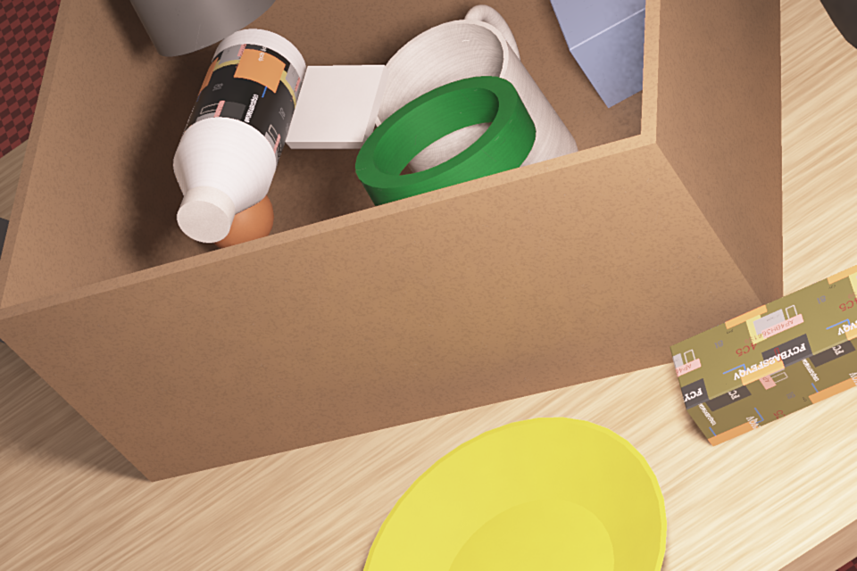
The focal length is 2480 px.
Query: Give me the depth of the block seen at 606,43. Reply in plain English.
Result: 1.44 m from the camera.
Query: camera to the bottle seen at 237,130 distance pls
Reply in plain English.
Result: It's about 1.38 m away.
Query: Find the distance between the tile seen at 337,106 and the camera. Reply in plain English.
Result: Roughly 1.43 m.
